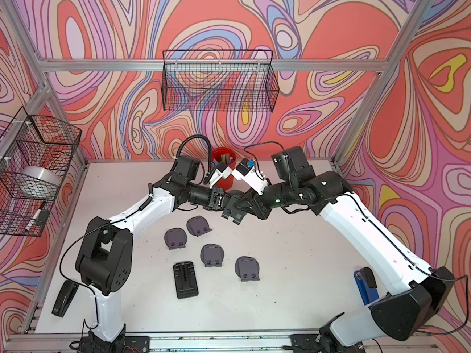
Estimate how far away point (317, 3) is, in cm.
80.0
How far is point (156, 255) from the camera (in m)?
0.940
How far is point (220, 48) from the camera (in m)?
0.900
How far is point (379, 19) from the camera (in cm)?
82.4
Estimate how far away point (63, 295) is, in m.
0.816
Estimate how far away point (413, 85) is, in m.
0.824
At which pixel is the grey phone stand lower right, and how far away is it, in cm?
(247, 268), 89.4 cm
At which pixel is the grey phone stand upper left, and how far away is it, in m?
(197, 225), 0.998 m
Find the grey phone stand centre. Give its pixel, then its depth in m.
(212, 255), 0.924 m
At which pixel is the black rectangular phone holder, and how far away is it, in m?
(185, 280), 0.854 m
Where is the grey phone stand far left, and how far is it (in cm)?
(176, 238), 96.9 cm
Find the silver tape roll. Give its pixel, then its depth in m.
(33, 182), 0.708 m
